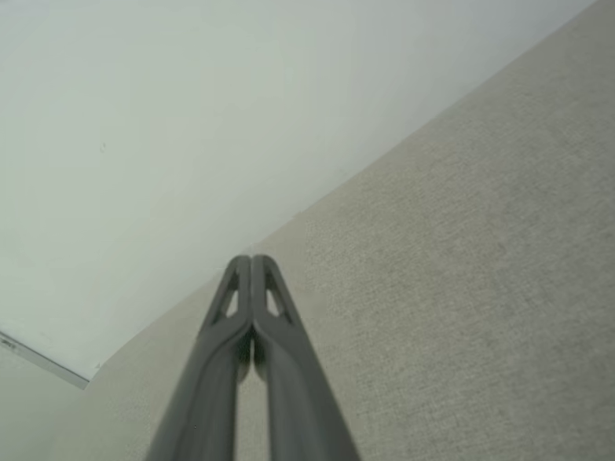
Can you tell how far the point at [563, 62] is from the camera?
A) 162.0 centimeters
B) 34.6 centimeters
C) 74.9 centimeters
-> B
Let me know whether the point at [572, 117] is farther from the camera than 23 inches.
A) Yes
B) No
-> B
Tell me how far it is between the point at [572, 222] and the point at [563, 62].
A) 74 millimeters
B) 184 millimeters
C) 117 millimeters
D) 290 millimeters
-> B
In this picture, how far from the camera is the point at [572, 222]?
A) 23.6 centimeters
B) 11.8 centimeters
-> A
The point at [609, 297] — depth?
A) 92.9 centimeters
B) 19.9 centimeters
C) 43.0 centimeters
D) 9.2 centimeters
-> B
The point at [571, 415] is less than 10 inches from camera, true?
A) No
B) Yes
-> B
